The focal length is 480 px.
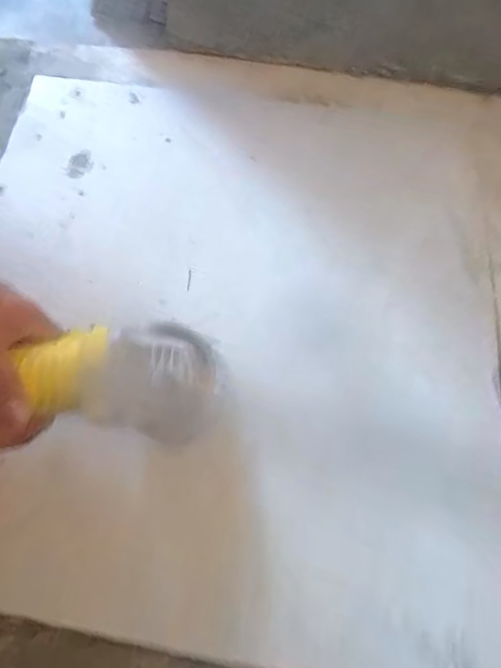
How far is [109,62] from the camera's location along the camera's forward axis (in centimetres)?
61.7

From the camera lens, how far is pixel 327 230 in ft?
1.88

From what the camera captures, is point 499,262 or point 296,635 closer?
point 296,635

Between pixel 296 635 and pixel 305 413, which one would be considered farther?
pixel 305 413

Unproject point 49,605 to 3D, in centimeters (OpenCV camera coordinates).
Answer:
(-17.4, 21.6, 44.4)

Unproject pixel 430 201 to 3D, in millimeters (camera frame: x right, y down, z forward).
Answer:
(207, -168, 595)

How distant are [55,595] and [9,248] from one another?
1.102 ft

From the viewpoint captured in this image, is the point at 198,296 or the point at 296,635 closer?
the point at 296,635

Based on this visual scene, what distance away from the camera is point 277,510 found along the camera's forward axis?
50.8 centimetres

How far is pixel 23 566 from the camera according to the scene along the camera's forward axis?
17.65 inches

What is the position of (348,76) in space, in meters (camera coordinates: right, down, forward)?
(0.141, -0.382, 0.670)

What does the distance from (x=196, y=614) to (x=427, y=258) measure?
1.343 feet

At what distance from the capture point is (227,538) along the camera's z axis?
0.49 m

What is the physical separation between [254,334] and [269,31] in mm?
446

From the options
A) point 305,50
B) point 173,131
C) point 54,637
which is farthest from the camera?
point 305,50

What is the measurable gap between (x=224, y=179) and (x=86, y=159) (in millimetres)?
179

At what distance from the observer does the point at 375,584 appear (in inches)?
19.68

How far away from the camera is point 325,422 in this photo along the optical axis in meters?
0.53

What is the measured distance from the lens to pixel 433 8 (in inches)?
22.96

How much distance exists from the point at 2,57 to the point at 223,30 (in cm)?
33.7

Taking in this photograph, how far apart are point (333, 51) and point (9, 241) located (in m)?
0.52

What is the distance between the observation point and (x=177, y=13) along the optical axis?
2.068 ft

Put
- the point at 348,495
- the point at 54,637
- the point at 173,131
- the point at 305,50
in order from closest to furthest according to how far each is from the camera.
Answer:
the point at 54,637
the point at 348,495
the point at 173,131
the point at 305,50
